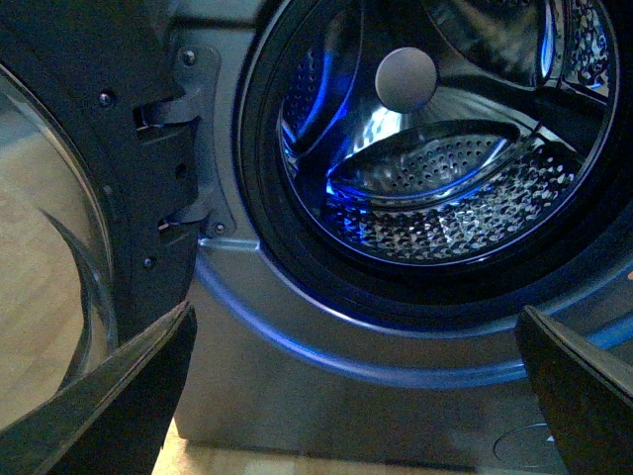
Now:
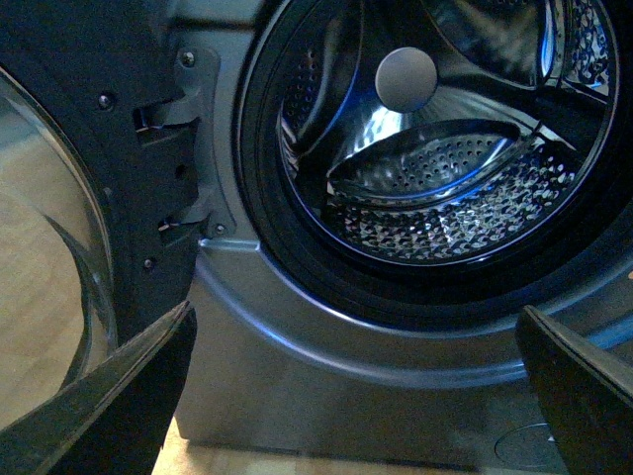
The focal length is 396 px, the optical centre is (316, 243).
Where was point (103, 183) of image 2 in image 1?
[103, 181]
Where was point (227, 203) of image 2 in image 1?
[227, 202]
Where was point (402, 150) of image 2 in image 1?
[401, 151]
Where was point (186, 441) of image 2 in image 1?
[184, 441]
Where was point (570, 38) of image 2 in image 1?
[569, 39]
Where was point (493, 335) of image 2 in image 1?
[492, 336]
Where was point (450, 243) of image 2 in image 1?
[449, 244]
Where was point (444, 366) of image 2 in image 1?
[443, 366]
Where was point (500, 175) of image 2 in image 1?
[500, 176]
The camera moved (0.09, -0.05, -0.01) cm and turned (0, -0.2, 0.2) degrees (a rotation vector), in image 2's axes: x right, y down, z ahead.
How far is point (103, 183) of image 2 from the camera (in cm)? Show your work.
Same point in image 1: (103, 181)
Lens distortion: small
With the camera's turn undone = (103, 181) rotated by (0, 0.2, -0.2) degrees = (105, 182)
Parallax in x = 105 − 103 = 2 px, too small to triangulate
Depth ≈ 24.5 cm
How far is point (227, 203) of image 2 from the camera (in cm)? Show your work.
Same point in image 1: (227, 202)
Lens distortion: small
With the camera's turn undone = (227, 202) rotated by (0, 0.2, -0.2) degrees = (228, 202)
Parallax in x = 228 − 227 = 1 px, too small to triangulate
Depth ≈ 35.7 cm
